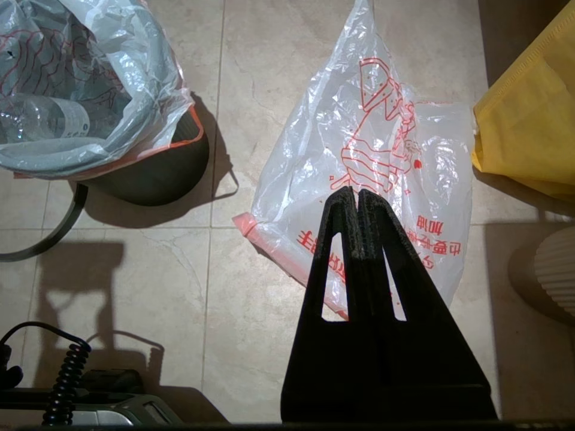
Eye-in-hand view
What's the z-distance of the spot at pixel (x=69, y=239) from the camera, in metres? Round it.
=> 0.72 metres
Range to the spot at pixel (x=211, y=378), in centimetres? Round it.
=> 64 centimetres
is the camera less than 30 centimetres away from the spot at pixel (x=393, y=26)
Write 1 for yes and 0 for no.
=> 0
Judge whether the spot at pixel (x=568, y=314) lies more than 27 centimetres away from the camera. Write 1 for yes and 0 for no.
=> 1
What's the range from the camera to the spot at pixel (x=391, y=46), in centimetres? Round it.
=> 72 centimetres
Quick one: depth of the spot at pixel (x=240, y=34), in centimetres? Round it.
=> 76 centimetres
